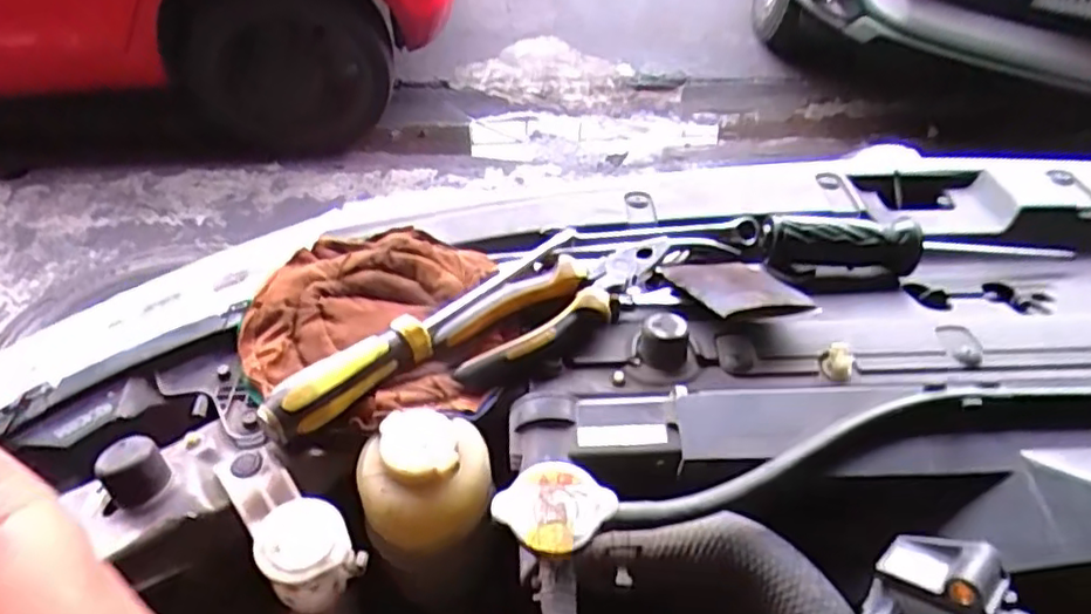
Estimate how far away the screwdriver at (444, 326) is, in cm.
46.6
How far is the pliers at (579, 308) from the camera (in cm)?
48.6
